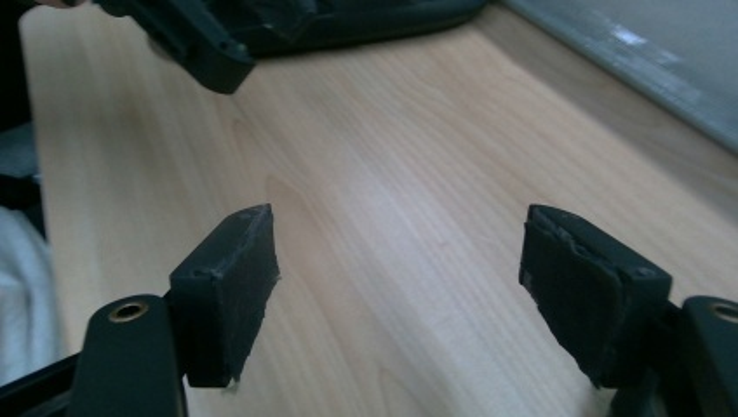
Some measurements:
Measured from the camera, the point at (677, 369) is 0.062 m away.
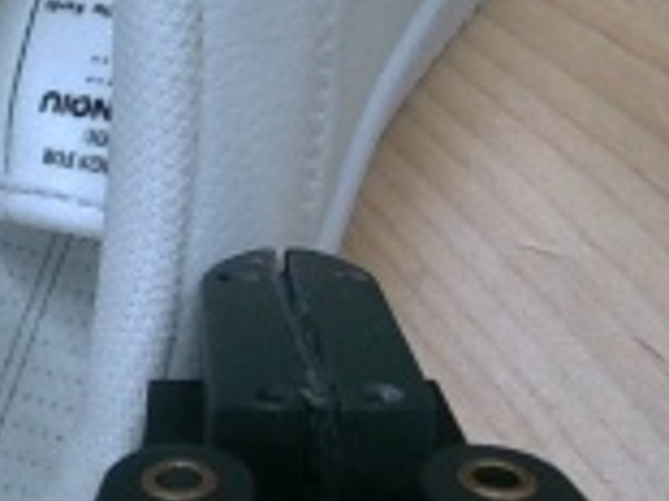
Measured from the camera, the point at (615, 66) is 0.191 m away.
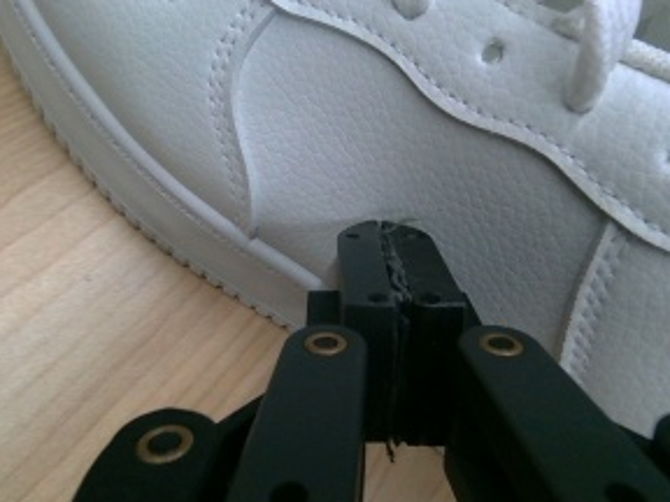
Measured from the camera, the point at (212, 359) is 0.130 m away.
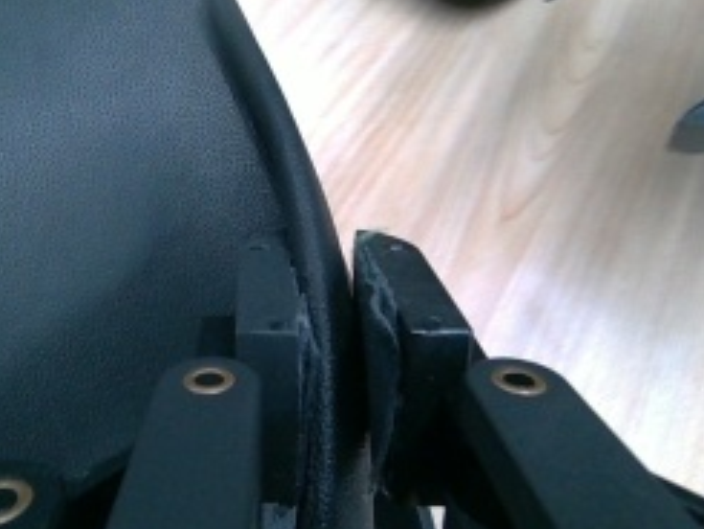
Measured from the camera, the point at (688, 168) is 0.281 m away.
